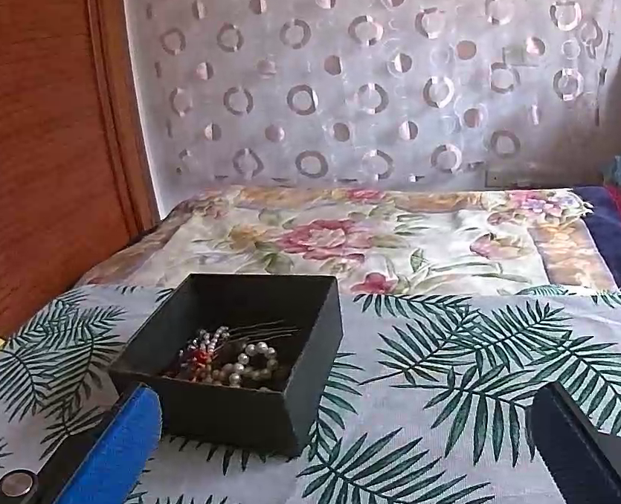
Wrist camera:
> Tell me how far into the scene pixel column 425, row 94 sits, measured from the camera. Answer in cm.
194.9 cm
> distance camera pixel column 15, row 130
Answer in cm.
94.3 cm
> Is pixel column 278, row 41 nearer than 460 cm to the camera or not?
yes
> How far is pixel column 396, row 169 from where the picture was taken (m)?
2.132 m
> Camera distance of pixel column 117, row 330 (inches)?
16.4 in
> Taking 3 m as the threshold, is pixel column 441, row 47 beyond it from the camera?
no
